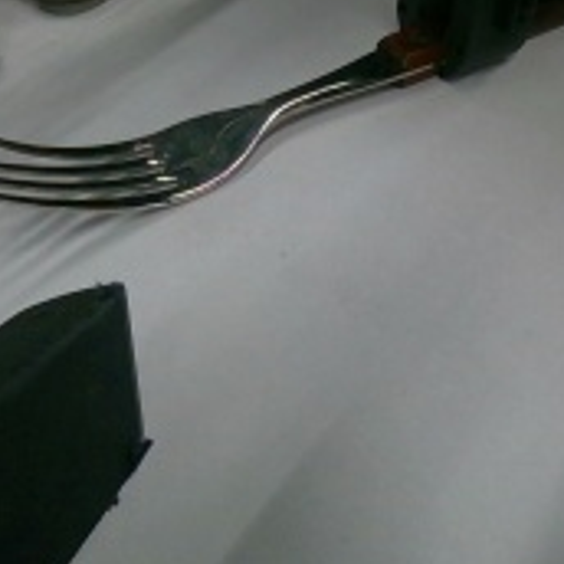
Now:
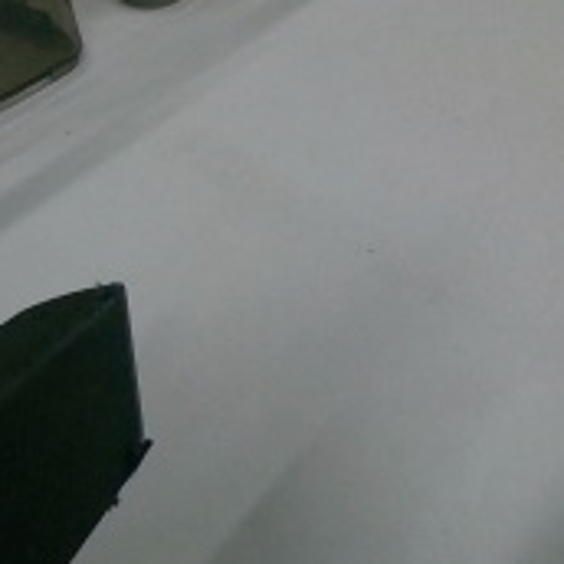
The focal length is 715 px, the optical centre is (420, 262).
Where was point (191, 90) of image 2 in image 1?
[111, 96]
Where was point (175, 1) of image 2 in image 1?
[94, 6]
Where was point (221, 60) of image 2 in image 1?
[142, 65]
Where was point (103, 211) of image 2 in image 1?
[17, 225]
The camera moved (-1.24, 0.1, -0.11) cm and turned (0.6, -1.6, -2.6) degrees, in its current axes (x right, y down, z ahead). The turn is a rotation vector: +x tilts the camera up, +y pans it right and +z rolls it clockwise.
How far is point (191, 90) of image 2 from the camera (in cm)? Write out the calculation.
Match in image 1: (111, 96)
Lens distortion: small
Without the rotation = (111, 96) rotated by (-0.6, 1.6, 2.6) degrees = (143, 93)
Shift in x = 143 - 191 = -48 px
Pixels from centre = 143 - 420 = -277 px
Depth = (focal length * move right - pixels from centre * move ahead) / shift = (715 * (-1.24) - (-277) * (-0.11)) / (-48) = (-886.6 - 30.47) / (-48) = -917.07 / (-48) = 19.1 cm
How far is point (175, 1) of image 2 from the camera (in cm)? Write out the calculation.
Match in image 1: (94, 6)
Lens distortion: small
Without the rotation = (94, 6) rotated by (-0.6, 1.6, 2.6) degrees = (131, 4)
Shift in x = 131 - 175 = -44 px
Pixels from centre = 131 - 420 = -289 px
Depth = (focal length * move right - pixels from centre * move ahead) / shift = (715 * (-1.24) - (-289) * (-0.11)) / (-44) = (-886.6 - 31.79) / (-44) = -918.39 / (-44) = 20.9 cm
